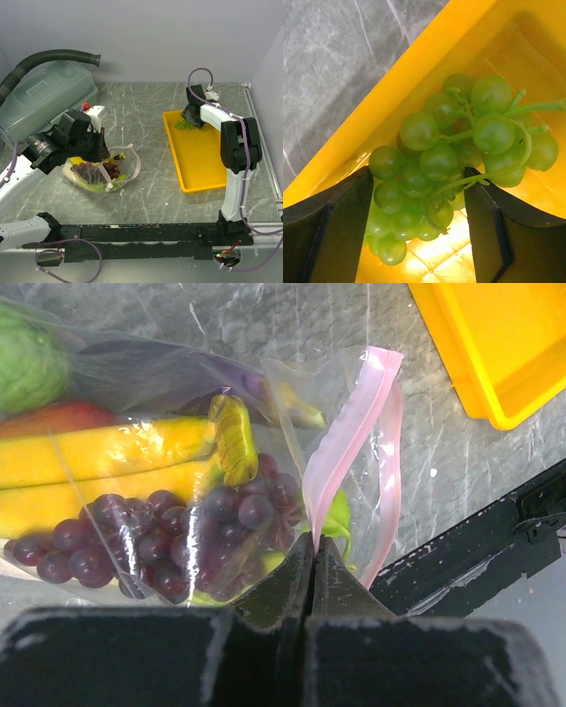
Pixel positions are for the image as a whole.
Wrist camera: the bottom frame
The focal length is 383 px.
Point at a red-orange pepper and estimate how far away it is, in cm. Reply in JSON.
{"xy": [44, 419], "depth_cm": 25.0}
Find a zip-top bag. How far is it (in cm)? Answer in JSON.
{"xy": [138, 362], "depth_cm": 30.2}
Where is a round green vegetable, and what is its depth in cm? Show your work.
Pixel: (9, 357)
Opposite edges: (15, 311), (15, 412)
Size in pixels = 412 - 311 = 101 px
True size ≈ 6.5 cm
Distance from the camera = focal length * true size / size in pixels = 383 * 6.5 / 101 = 24.6 cm
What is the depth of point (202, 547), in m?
0.224
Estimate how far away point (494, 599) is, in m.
0.496
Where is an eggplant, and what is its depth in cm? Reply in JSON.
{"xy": [227, 376], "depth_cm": 32.8}
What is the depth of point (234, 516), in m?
0.224
